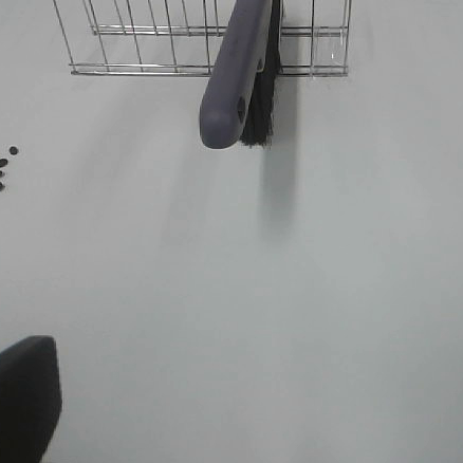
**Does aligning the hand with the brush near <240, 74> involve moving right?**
no

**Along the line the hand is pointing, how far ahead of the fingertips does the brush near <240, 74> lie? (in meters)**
0.279 m

